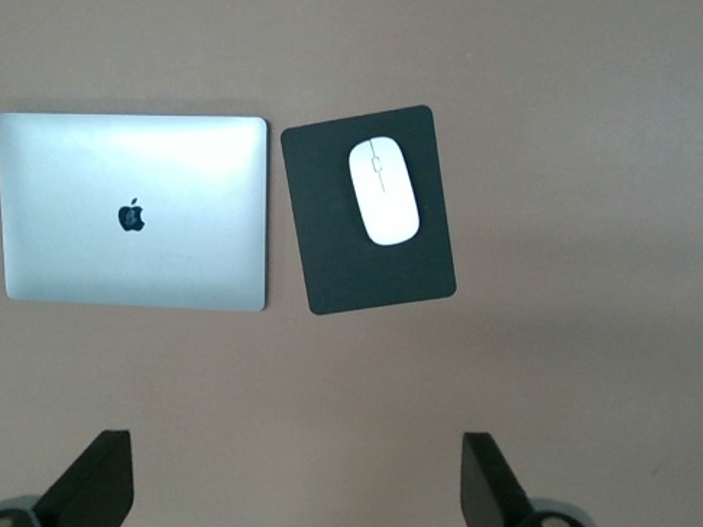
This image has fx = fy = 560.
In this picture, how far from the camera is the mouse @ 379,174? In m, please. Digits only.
0.584
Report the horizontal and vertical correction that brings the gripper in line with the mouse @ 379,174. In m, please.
right by 0.060 and up by 0.103
